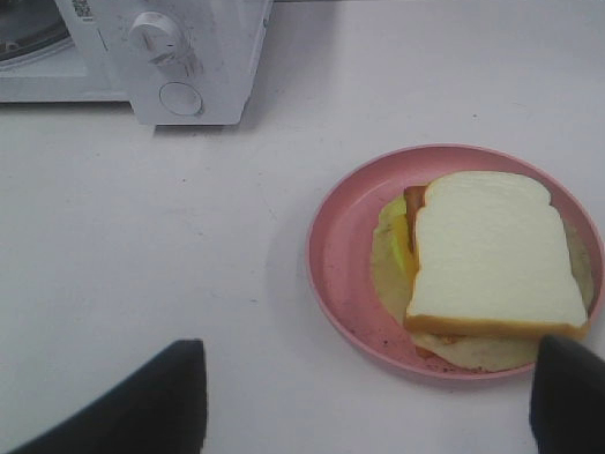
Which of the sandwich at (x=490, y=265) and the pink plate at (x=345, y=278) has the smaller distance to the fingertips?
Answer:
the sandwich
